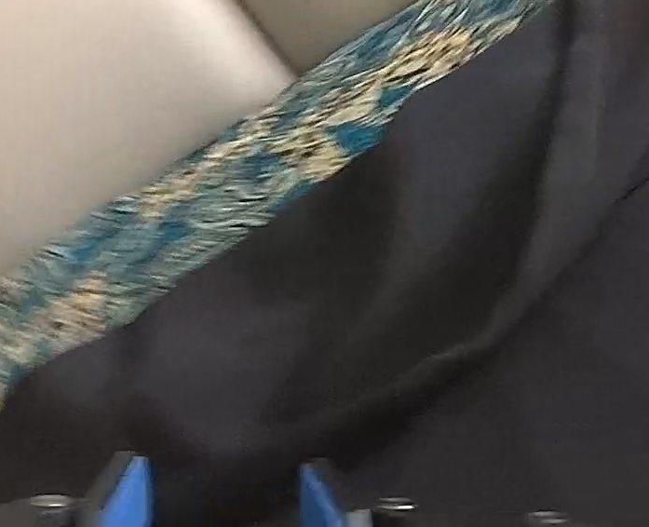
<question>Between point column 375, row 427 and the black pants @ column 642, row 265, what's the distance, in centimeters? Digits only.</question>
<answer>8.8</answer>
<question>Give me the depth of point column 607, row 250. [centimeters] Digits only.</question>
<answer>19.0</answer>
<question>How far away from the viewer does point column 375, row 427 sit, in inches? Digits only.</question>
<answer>7.4</answer>
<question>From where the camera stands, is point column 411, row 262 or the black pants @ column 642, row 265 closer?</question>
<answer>black pants @ column 642, row 265</answer>
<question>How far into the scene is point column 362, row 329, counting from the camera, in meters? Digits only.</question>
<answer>0.210</answer>
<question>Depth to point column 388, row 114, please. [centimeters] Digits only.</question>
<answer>31.0</answer>
